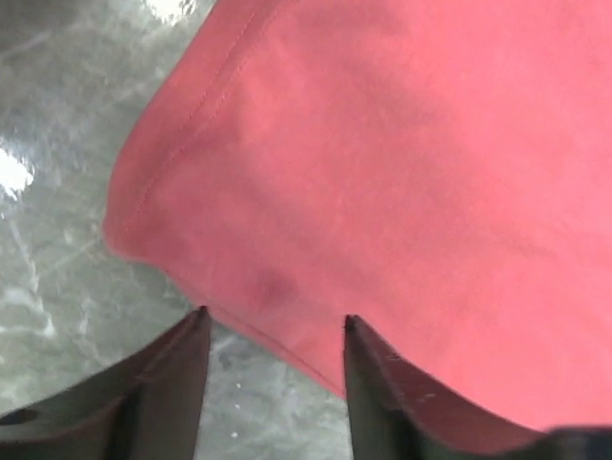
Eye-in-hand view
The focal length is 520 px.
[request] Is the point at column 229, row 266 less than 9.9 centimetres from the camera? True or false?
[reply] false
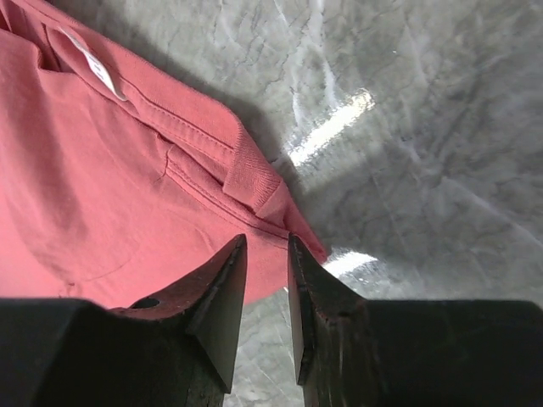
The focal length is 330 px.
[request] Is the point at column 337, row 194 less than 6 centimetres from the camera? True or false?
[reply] false
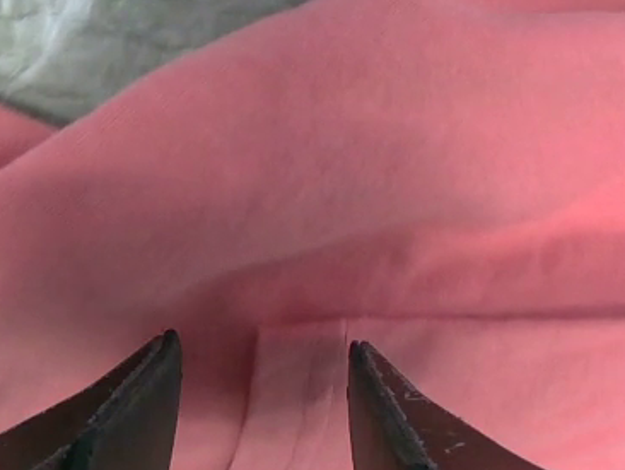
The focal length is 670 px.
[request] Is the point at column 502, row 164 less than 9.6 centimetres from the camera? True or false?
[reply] false
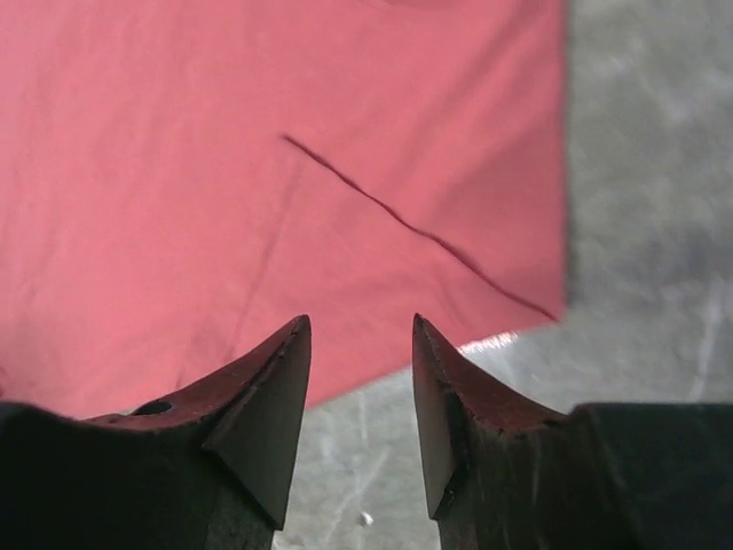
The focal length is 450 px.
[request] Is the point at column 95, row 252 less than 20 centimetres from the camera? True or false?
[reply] false
